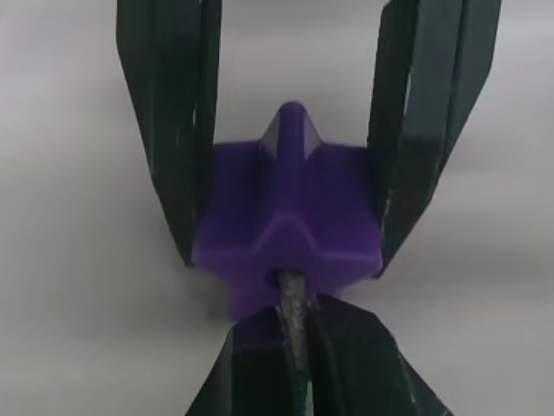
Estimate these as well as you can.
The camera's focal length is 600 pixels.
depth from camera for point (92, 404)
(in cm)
9.9 cm
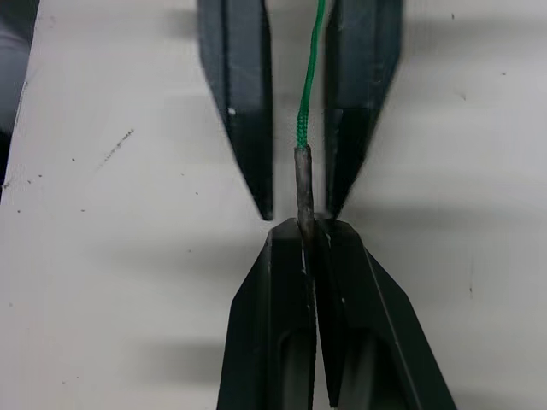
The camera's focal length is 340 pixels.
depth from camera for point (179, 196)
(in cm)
11.8 cm
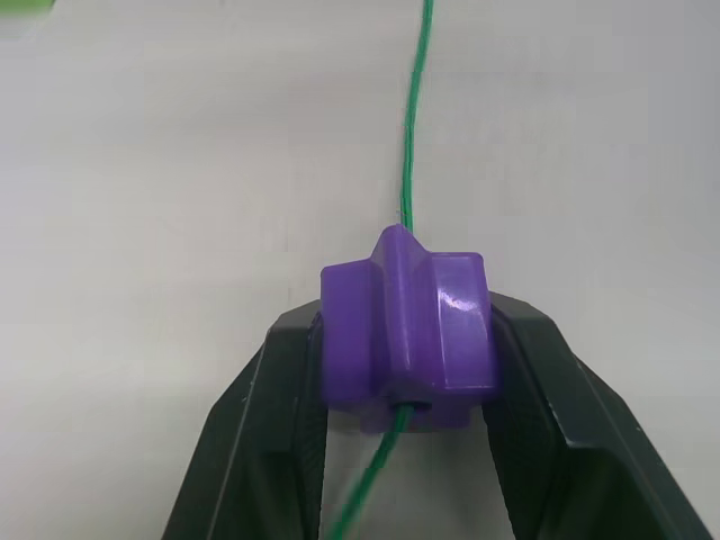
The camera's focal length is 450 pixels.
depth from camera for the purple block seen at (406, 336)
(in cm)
7.2 cm
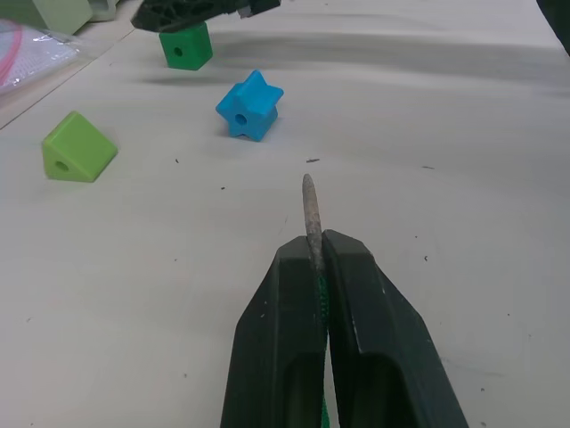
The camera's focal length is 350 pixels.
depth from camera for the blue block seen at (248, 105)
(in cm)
19.4 cm
